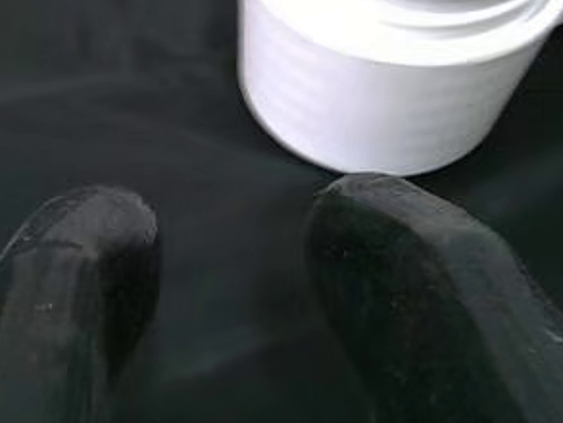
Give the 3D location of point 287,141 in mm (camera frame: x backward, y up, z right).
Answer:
(-147, 13, 1)

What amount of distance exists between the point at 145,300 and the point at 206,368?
32 mm

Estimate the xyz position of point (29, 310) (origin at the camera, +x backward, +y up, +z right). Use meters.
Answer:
(-0.067, -0.009, -0.022)

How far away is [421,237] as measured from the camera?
79 mm

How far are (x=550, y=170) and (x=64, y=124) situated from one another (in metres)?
0.093

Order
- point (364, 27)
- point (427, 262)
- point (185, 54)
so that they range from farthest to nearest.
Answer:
point (185, 54) > point (364, 27) > point (427, 262)

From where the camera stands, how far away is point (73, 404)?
0.203ft

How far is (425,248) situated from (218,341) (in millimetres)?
56

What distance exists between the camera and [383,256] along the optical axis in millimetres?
83

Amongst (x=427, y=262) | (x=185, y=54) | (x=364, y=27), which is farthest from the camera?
(x=185, y=54)

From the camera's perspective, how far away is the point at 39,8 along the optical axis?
0.550 ft

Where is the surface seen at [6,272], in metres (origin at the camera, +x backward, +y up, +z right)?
(-0.071, -0.006, -0.025)

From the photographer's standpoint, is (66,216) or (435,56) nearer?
(66,216)

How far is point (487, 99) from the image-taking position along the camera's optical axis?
13.4 cm

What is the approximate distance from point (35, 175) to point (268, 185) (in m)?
0.044

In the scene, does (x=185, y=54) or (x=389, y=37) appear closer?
(x=389, y=37)

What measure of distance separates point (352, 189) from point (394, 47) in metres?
0.032

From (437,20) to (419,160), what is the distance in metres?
0.038

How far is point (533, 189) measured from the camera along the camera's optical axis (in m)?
0.153

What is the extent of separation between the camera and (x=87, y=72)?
0.524 ft

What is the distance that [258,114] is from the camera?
15.1cm

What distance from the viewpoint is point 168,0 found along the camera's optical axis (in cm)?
17.1
